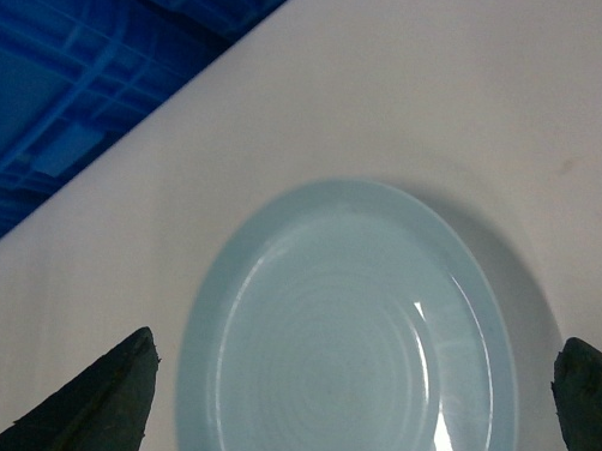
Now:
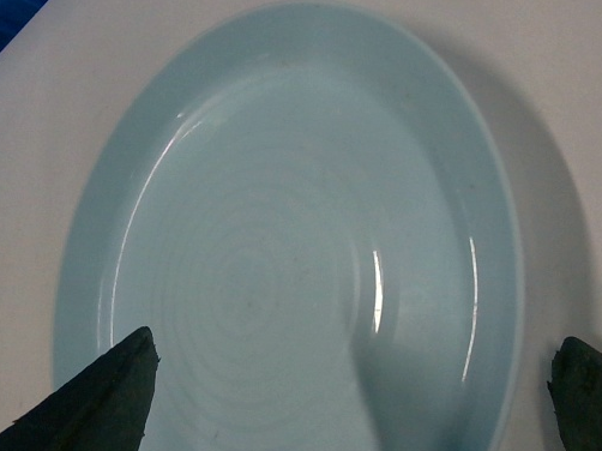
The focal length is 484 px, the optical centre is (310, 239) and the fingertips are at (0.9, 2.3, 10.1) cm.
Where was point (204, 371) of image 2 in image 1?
[295, 441]
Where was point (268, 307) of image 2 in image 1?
[343, 396]
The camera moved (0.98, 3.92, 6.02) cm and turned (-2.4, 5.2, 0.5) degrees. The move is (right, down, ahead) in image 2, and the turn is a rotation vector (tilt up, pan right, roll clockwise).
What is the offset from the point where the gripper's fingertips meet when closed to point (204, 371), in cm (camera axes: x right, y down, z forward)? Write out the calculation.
Same point in image 1: (295, 441)
Lens distortion: small
Corrected for the turn = (295, 441) rotated by (2.4, -5.2, -0.5) degrees = (253, 419)
Parallax in x = 253 - 204 = 49 px
Pixels from centre = 253 - 310 = -57 px
Depth = (focal length × move right - pixels from centre × move ahead) / parallax = (484 × 0.98 - (-57) × 6.02) / 49 = (474.32 - (-343.14)) / 49 = 817.46 / 49 = 16.7 cm
Right of the camera = (x - centre x) × depth / focal length = (204 - 310) × 16.7 / 484 = -3.7 cm
Down from the camera = (y - centre y) × depth / focal length = (371 - 239) × 16.7 / 484 = 4.6 cm
From the fingertips = (right, down, depth) - fingertips = (-3.7, 4.6, 16.7) - (0.9, 2.3, 10.1) = (-4.6, 2.3, 6.6) cm
Between the fingers? no
